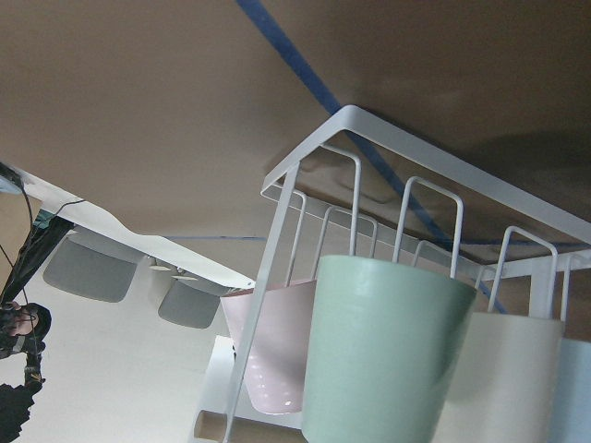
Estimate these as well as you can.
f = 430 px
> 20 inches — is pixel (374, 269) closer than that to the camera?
Yes
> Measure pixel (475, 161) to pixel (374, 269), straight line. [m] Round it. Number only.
0.11
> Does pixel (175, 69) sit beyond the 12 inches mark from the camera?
No
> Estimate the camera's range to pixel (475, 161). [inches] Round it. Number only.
10
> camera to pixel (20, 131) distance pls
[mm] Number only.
369
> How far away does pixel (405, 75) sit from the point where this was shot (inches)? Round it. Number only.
8
